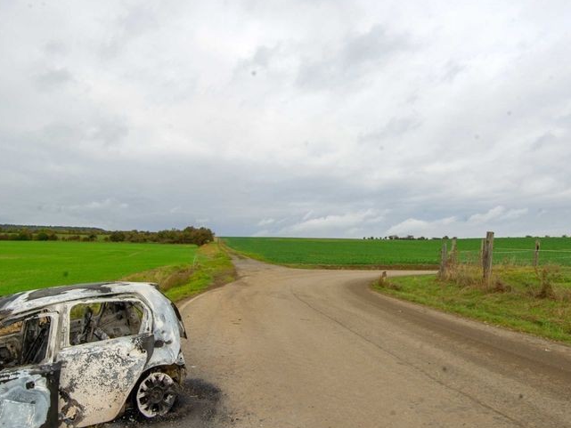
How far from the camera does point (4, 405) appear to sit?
15.9ft

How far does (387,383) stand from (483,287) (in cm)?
1193

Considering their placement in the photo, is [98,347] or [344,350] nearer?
[98,347]

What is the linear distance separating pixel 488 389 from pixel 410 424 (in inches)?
84.1

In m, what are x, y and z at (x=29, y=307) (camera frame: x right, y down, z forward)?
(-2.93, 1.08, 5.31)

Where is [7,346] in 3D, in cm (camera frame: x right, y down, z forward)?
(-386, 185, 642)

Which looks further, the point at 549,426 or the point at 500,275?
the point at 500,275

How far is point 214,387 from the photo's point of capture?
7.32 m

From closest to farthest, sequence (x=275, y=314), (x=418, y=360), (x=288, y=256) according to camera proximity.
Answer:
(x=418, y=360), (x=275, y=314), (x=288, y=256)

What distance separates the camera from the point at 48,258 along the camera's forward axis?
45850mm

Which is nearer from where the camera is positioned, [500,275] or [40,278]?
[500,275]

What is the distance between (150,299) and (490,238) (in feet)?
55.4

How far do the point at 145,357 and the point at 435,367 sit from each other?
512cm

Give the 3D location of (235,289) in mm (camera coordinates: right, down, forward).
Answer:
(-2276, 3329, 21380)

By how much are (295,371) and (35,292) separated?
14.3ft

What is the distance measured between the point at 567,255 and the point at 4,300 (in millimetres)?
44763

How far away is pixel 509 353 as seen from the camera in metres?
10.0

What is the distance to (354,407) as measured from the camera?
657 cm

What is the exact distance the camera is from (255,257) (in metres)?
55.7

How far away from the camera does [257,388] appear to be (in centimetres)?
735

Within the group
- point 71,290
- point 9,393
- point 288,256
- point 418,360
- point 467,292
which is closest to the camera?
point 9,393

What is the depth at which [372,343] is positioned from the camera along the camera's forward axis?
10.6m

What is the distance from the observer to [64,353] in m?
5.34
